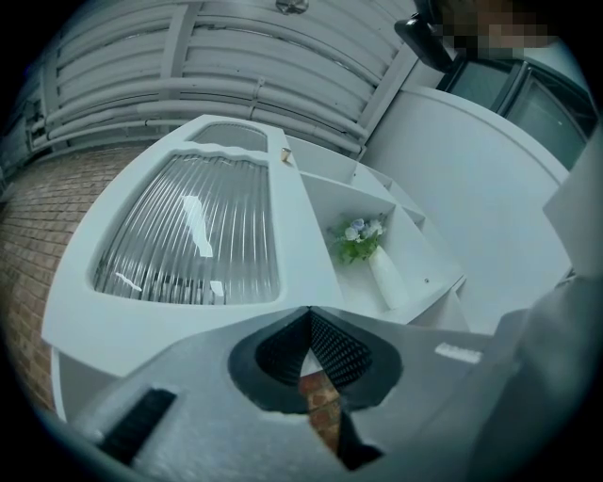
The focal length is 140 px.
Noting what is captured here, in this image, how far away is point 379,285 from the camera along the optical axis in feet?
1.284

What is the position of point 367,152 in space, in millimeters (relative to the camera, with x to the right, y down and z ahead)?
(680, -942, 1309)

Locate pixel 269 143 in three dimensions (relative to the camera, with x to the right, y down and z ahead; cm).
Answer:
(-8.3, -23.2, 30.0)

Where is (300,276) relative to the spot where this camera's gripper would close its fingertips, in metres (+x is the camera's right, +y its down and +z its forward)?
(-0.012, -0.019, 0.022)

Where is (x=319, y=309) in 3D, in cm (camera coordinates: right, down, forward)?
(1.1, 5.2, 9.9)

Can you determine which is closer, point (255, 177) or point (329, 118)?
point (255, 177)

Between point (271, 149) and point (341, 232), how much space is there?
32.2 cm

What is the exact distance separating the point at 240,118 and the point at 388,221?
1.133 m

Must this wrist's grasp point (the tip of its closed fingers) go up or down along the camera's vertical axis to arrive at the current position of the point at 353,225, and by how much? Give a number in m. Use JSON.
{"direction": "up", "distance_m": 0.095}

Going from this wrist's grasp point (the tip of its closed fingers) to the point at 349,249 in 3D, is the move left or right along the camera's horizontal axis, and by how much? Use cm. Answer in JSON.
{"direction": "right", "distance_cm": 13.6}

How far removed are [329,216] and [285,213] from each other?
11.32 inches

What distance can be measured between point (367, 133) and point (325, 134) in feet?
1.313

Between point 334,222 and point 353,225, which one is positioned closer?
point 353,225

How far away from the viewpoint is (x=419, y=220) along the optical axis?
23.10 inches

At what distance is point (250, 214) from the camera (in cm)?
16.6

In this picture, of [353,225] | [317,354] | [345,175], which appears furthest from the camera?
[345,175]

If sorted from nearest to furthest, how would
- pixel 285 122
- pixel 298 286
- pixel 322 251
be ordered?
pixel 298 286 → pixel 322 251 → pixel 285 122

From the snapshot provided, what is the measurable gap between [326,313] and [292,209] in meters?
0.125

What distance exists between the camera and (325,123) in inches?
37.91

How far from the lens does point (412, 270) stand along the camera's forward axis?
387 mm

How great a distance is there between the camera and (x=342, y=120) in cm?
90.2

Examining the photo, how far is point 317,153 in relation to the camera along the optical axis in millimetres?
555

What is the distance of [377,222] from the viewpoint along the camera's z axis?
44.1cm

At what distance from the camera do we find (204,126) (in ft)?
0.919

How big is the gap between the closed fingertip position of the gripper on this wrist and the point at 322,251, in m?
0.058

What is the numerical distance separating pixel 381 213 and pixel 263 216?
0.456 m

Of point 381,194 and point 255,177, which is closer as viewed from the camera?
point 255,177
